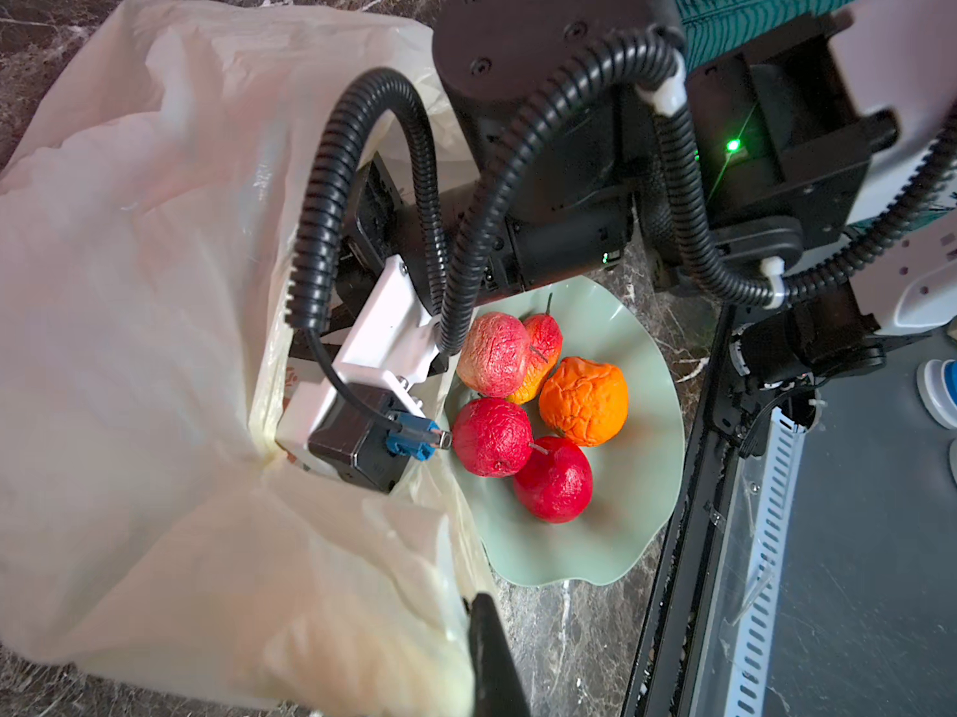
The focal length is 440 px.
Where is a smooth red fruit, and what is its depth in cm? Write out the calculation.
Position in the image: (557, 477)
Edge pixels: (537, 516), (577, 445)
Apparent span = √((577 - 537)² + (516 - 445)²) = 81 px
Actual span ≈ 5.6 cm
Distance from the camera = focal length × actual span / apparent span = 440 × 5.6 / 81 = 30.4 cm
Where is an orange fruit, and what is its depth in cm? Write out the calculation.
Position in the image: (583, 402)
Edge pixels: (541, 393), (627, 412)
Apparent span = √((627 - 541)² + (412 - 393)²) = 88 px
Actual span ≈ 6.7 cm
Distance from the camera = focal length × actual span / apparent span = 440 × 6.7 / 88 = 33.5 cm
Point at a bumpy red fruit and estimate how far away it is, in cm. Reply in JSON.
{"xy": [496, 345], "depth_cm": 29.8}
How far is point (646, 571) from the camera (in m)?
0.38
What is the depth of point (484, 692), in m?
0.07
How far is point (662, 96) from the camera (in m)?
0.10
